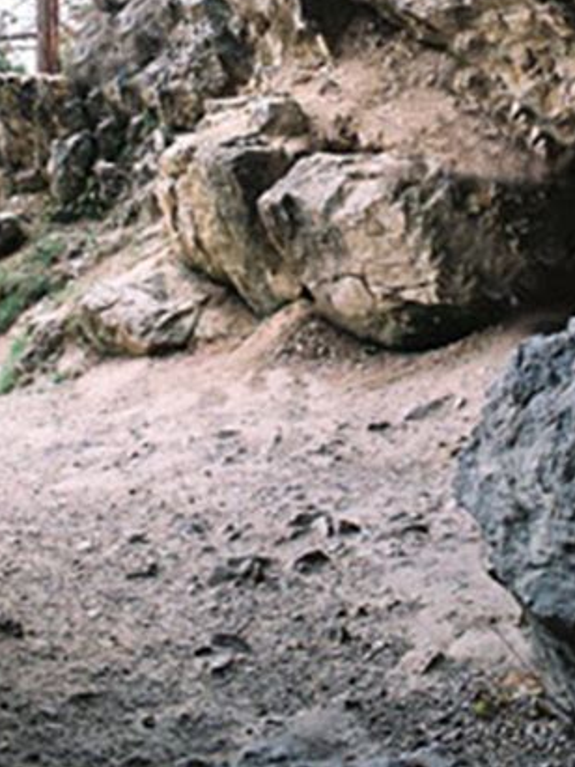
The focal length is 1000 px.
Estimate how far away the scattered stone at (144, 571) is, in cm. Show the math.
Edge pixels: (125, 576), (159, 568)
Real size ≈ 25.0 cm
Size in the image = √((159 − 125)² + (576 − 568)²) = 35 px
Depth = focal length × real size ÷ size in the image = 1000 × 25.0 ÷ 35 = 714.3 cm
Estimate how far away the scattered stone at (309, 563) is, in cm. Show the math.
Edge pixels: (292, 568), (328, 555)
Real size ≈ 26.1 cm
Size in the image = √((328 − 292)² + (568 − 555)²) = 38 px
Depth = focal length × real size ÷ size in the image = 1000 × 26.1 ÷ 38 = 686.8 cm
